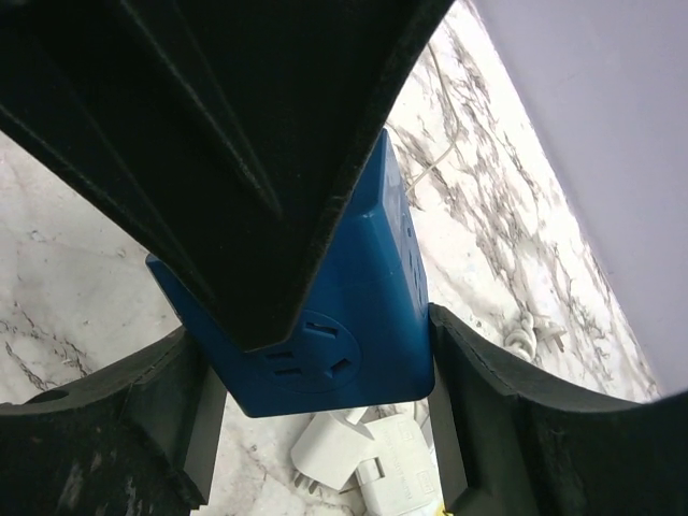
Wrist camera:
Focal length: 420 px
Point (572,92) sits 559 millimetres from the camera.
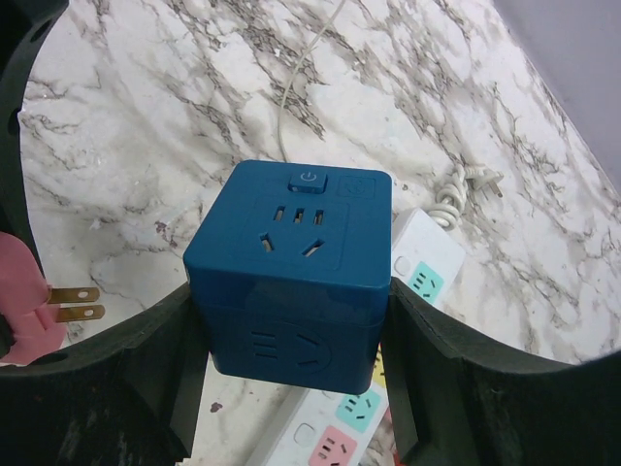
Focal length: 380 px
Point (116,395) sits 72 millimetres from the camera.
